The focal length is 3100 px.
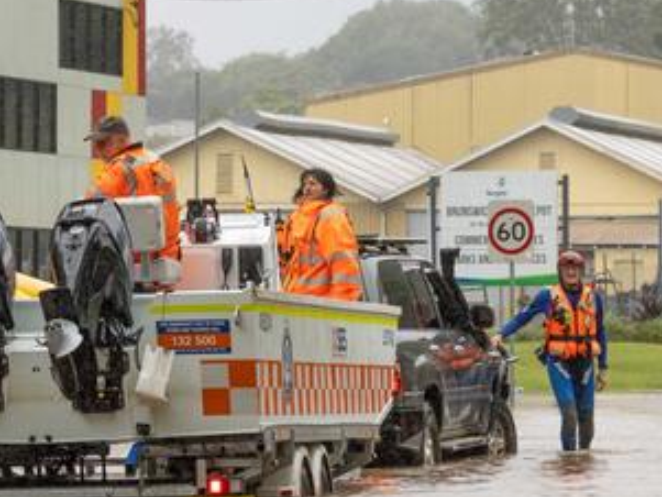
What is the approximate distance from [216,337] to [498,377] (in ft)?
21.8

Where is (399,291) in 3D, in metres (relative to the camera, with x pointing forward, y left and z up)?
(22.54, -0.49, -0.31)

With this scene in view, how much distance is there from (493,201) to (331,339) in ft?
78.8

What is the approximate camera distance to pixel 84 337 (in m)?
17.6

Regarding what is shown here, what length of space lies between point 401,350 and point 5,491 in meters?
4.23

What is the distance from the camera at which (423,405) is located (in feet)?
73.1

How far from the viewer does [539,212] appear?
44980 mm

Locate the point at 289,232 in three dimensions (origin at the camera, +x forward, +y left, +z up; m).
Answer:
(20.65, 0.28, 0.11)

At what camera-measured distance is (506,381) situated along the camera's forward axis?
24.5 metres

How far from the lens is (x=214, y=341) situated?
1784cm

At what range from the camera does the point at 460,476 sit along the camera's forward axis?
21.4m

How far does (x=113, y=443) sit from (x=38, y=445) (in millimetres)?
445

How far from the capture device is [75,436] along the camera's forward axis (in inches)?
711

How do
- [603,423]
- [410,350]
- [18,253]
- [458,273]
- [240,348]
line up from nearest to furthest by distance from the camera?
[240,348], [410,350], [603,423], [458,273], [18,253]

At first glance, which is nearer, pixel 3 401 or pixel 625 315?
pixel 3 401

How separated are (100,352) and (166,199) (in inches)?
48.1

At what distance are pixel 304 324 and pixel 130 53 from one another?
43.7 meters

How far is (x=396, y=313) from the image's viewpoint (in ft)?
69.4

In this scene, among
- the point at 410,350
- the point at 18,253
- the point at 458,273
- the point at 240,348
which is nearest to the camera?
the point at 240,348

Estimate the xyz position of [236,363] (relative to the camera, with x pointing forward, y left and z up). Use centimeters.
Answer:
(1785, 54, -66)

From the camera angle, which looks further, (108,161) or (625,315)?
(625,315)

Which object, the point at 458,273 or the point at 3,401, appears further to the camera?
the point at 458,273

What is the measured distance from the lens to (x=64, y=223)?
1773cm
